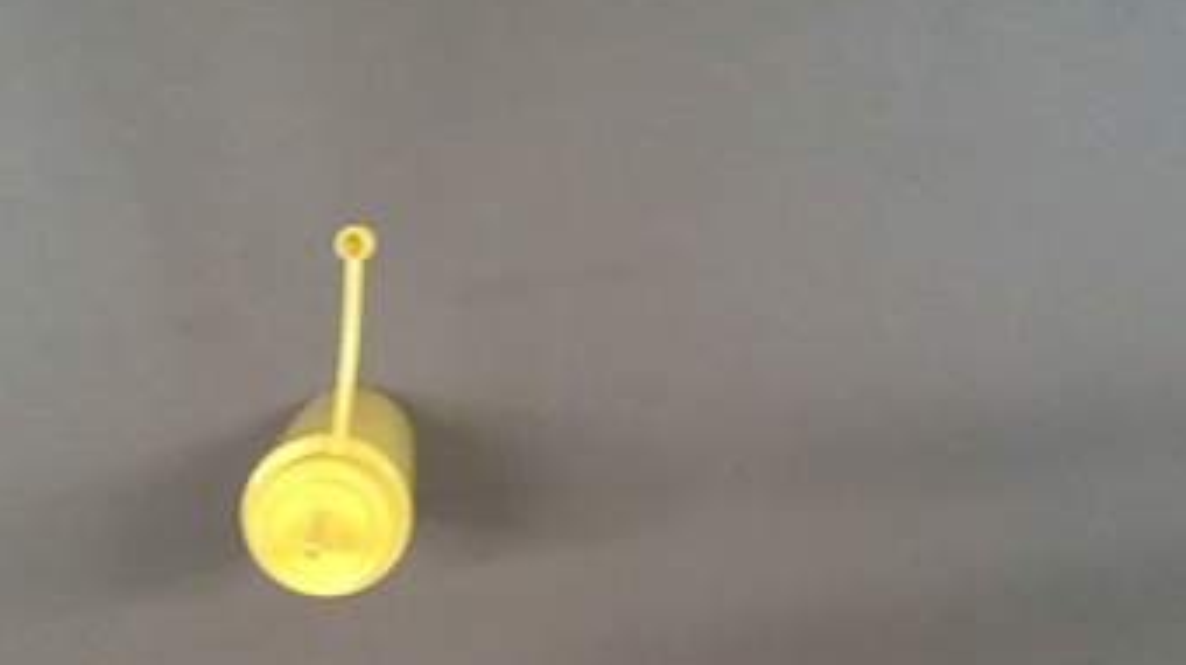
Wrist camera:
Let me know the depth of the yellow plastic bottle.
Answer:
373 mm
